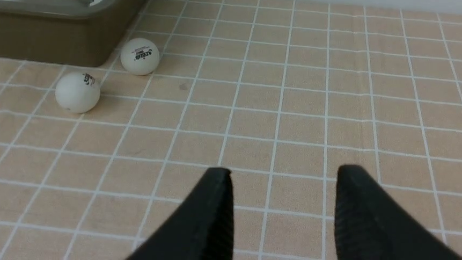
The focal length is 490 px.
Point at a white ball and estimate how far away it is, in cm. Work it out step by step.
Position in the image: (78, 88)
Edge pixels: (77, 72), (77, 113)
Apparent size = 113 − 72 = 41 px
Real size ≈ 3.9 cm
Distance = focal length × real size / apparent size = 490 × 3.9 / 41 = 46.6 cm
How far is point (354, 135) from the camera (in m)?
0.474
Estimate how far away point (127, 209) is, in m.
0.400
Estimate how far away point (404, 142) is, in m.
0.468
